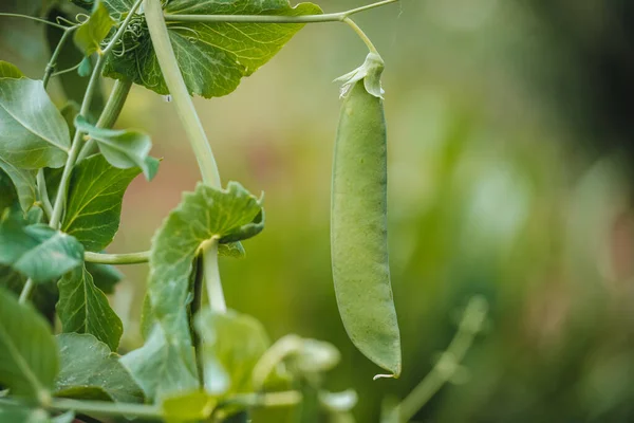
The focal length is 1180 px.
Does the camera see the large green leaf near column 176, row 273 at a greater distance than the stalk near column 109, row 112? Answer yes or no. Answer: No.
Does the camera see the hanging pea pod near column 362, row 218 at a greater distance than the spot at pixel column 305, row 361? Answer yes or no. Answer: Yes.
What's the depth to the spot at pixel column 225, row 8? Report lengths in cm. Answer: Looks like 32 centimeters.
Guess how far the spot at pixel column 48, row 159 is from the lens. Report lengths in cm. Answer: Approximately 30 centimeters.
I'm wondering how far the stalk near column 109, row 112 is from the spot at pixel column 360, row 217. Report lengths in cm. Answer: Somewhere around 8 centimeters.
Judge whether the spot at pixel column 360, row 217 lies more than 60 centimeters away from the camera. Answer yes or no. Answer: No.
